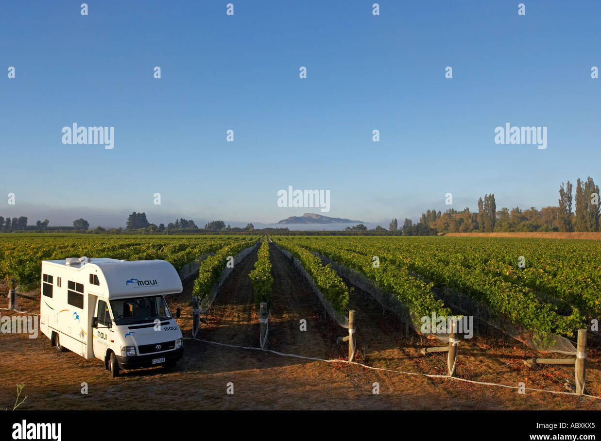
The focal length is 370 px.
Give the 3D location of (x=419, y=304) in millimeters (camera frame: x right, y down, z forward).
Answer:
(4301, 3064, 13403)

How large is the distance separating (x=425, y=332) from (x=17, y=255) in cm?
2697

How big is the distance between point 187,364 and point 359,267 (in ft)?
56.0

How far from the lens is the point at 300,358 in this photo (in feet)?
41.6

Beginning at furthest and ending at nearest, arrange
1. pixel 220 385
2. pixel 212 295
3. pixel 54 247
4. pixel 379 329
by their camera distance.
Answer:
pixel 54 247 > pixel 212 295 > pixel 379 329 > pixel 220 385

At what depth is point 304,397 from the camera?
9339 mm

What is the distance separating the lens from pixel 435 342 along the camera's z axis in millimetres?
14606

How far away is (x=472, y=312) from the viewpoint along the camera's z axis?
1569 cm

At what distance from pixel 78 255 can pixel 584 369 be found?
30501mm

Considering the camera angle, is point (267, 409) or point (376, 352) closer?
point (267, 409)

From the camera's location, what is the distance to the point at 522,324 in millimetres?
12009

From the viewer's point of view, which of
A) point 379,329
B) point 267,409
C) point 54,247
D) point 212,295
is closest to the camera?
point 267,409

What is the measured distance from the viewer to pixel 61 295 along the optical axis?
43.0 feet

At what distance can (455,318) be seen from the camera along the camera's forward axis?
1050 cm

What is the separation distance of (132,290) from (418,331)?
9654 mm

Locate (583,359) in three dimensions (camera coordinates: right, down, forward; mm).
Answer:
(6999, 3444, 9089)

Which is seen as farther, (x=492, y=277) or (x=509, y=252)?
(x=509, y=252)

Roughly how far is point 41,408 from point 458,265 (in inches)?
905

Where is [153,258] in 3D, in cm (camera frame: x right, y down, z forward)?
(-1248, 321, 3153)

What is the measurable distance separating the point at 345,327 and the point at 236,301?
10289 mm

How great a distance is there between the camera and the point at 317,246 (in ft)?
179

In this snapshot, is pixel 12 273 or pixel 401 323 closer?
pixel 401 323

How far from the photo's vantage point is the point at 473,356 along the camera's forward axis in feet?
41.3
